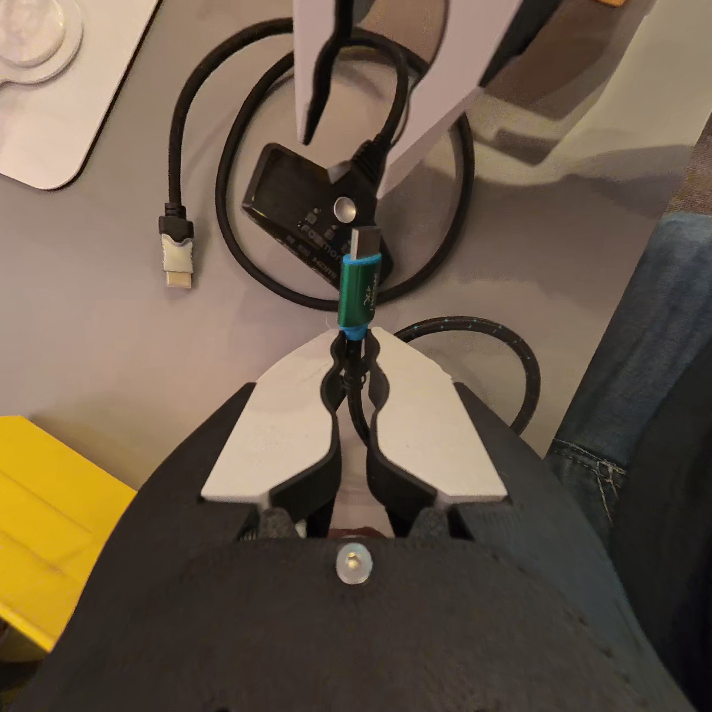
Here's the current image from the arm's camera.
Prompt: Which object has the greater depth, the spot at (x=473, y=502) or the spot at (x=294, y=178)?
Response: The spot at (x=294, y=178).

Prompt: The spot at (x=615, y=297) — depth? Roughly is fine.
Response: About 0.20m.

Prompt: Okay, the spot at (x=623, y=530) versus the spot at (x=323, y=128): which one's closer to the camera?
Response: The spot at (x=623, y=530).

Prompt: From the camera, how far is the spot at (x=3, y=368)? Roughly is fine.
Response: About 0.23m.

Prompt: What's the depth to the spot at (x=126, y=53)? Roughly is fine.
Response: About 0.24m.

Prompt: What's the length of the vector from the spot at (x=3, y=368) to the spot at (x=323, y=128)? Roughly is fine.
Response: About 0.31m.

